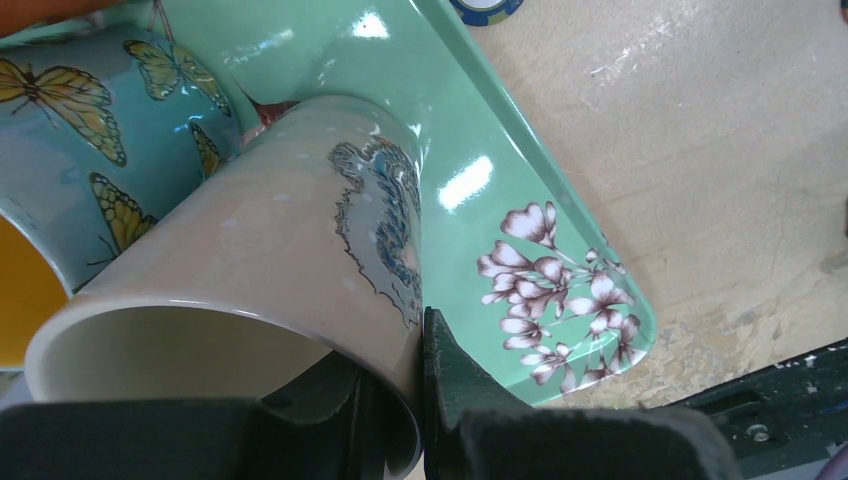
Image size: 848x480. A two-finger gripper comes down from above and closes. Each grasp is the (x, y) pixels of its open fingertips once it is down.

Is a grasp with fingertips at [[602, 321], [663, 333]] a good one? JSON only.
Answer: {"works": true}

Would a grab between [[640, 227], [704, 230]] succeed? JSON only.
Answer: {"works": false, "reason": "misses"}

